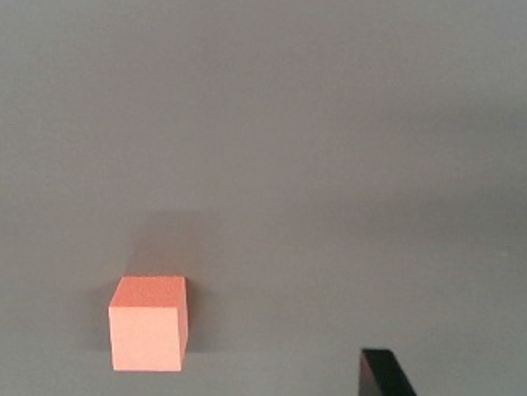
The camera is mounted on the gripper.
Would the orange block seen at [149, 322] be right of centre in a horizontally flipped copy of this image?
yes
Would shifting the gripper slightly leftward, as seen by the camera, bring it nearer to the orange block seen at [149, 322]?
yes
